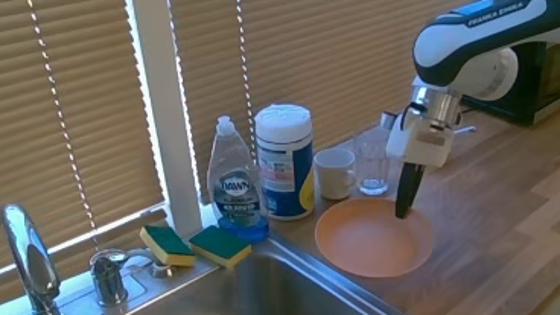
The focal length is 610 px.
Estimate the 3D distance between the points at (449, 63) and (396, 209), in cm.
29.6
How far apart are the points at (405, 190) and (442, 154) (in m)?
0.111
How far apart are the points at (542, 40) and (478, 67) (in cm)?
11.2
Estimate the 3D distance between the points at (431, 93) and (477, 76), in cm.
10.9
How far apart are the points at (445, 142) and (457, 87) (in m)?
0.203
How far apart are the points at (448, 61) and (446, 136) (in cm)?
25.2
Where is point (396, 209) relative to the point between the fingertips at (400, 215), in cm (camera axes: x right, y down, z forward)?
-0.8, -1.1, -0.5
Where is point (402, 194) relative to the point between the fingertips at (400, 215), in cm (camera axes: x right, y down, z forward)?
0.1, -3.7, -1.6
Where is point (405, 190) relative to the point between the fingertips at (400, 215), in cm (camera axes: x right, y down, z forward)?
0.6, -4.3, -2.0
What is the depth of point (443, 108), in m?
0.998
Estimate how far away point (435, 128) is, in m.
1.016
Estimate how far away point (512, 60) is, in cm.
93.1
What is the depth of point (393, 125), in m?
0.967
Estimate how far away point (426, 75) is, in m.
0.890
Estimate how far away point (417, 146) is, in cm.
99.6
